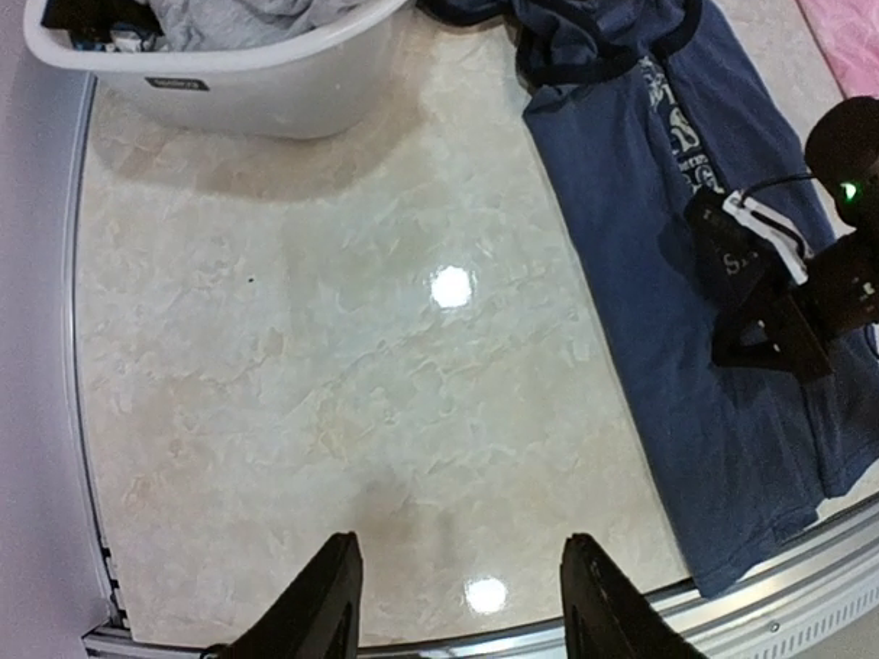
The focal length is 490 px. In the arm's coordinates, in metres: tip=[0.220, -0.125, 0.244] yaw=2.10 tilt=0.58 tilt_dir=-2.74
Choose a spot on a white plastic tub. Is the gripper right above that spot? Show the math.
White plastic tub: at (307, 86)
Spot straight below the gripper: (431, 431)
Offset right in the image ≈ -0.079 m
Offset up in the image ≈ 0.204 m
Image right, in the arm's axes = (cos(yaw), sin(yaw)) = (cos(2.10), sin(2.10)) = (-0.505, 0.863)
Image up, in the arm's axes = (-sin(yaw), cos(yaw)) = (-0.863, -0.505)
Move = offset right × image right + offset up × image up = -0.079 × (-0.505, 0.863) + 0.204 × (-0.863, -0.505) = (-0.136, -0.171) m
Target = tip + move = (0.220, -0.125) + (-0.136, -0.171) = (0.084, -0.296) m
Length of the move = √((-0.136)² + (-0.171)²) = 0.218 m
Lined up (within 0.02 m)? 0.218 ≥ 0.02, so no
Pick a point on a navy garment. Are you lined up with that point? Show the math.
Navy garment: at (747, 448)
Spot straight below the gripper: (431, 431)
Offset right in the image ≈ 0.252 m
Offset up in the image ≈ -0.026 m
Image right, in the arm's axes = (cos(yaw), sin(yaw)) = (cos(2.10), sin(2.10)) = (-0.505, 0.863)
Image up, in the arm's axes = (-sin(yaw), cos(yaw)) = (-0.863, -0.505)
Move = offset right × image right + offset up × image up = 0.252 × (-0.505, 0.863) + (-0.026) × (-0.863, -0.505) = (-0.105, 0.231) m
Target = tip + move = (0.220, -0.125) + (-0.105, 0.231) = (0.115, 0.106) m
Length of the move = √((-0.105)² + 0.231²) = 0.254 m
Lined up (within 0.02 m)? 0.254 ≥ 0.02, so no
